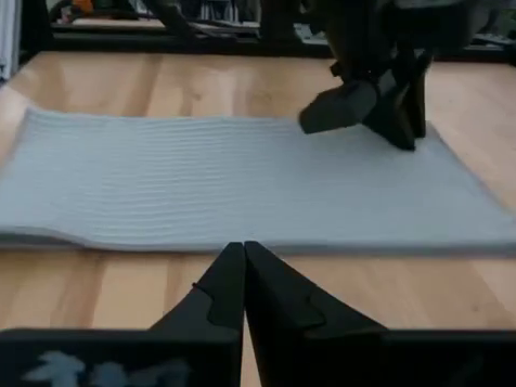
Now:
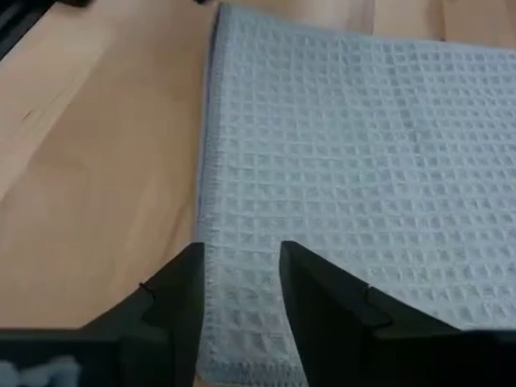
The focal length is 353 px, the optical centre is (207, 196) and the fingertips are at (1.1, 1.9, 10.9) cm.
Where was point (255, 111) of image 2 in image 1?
[35, 167]
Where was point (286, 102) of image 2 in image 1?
[56, 160]
